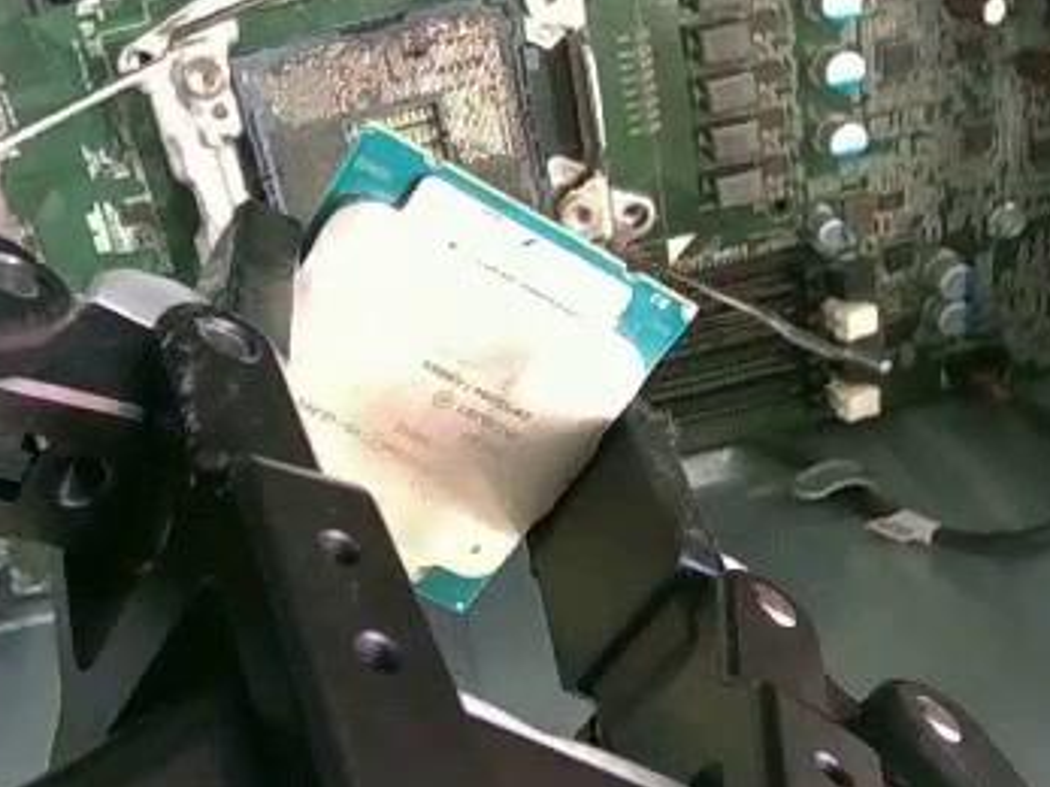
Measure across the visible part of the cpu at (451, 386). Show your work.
Actual span ~ 4.2 cm
Endpoints: (294, 297), (583, 462)
Apparent span = sqrt((583 - 294)**2 + (462 - 297)**2) = 333 px
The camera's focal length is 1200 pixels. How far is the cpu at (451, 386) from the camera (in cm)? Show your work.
Distance from the camera = focal length * actual span / apparent span = 1200 * 4.2 / 333 = 15.1 cm
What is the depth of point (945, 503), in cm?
26.0
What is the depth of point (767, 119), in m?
0.257
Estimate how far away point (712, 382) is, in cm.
28.4
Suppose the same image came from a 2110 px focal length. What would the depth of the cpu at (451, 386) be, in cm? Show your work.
Distance from the camera = focal length * actual span / apparent span = 2110 * 4.2 / 333 = 26.6 cm
